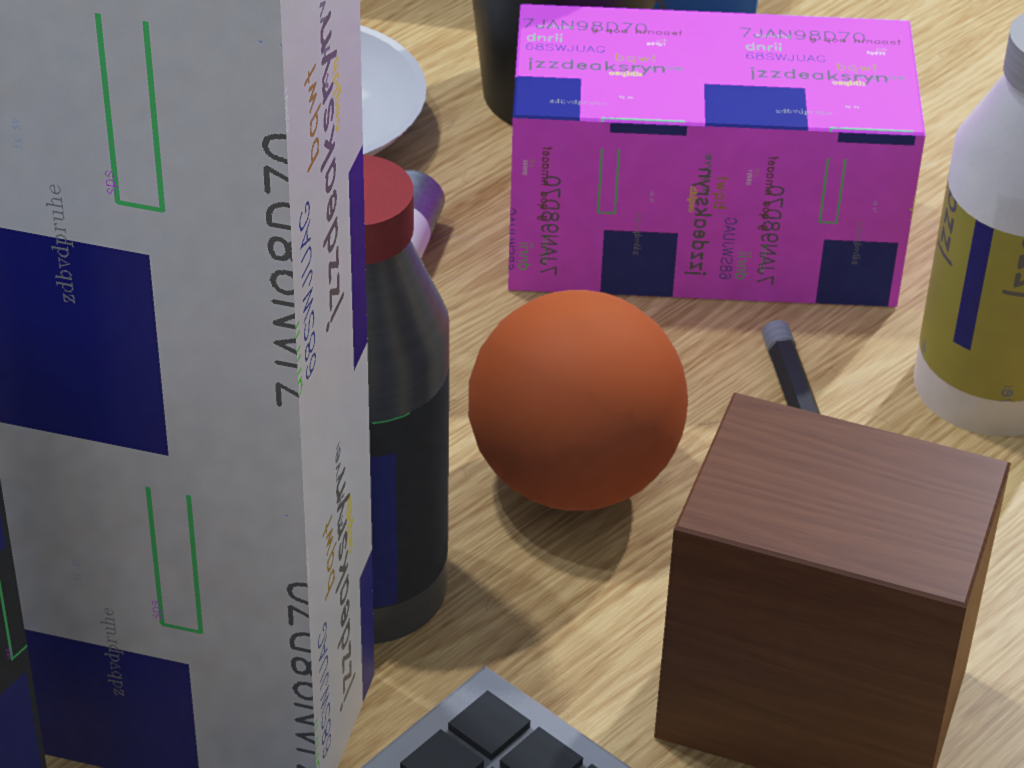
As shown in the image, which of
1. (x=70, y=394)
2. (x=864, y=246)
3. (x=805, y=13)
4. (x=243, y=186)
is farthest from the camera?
(x=805, y=13)

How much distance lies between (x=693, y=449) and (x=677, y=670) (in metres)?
0.125

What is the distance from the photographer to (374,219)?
2.084 ft

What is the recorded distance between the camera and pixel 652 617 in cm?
73.6

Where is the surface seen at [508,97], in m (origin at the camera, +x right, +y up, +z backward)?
(-0.001, 0.104, -0.905)

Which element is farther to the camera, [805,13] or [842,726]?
[805,13]

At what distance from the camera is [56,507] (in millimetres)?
622

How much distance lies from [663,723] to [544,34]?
0.252m

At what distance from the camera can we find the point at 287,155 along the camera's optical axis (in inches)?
20.79

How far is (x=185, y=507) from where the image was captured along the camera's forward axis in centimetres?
60.9

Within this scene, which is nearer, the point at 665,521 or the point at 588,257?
the point at 665,521

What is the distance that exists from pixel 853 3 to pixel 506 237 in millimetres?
202

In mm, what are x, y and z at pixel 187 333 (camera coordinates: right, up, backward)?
(-74, 12, -570)

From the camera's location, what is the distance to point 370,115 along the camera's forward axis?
2.986ft

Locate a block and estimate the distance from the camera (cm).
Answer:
(824, 592), 64.1 cm

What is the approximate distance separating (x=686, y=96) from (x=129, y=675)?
0.899ft

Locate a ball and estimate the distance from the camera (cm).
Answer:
[577,400], 72.2 cm

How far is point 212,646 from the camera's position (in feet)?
2.106

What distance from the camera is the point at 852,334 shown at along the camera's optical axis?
0.832 metres
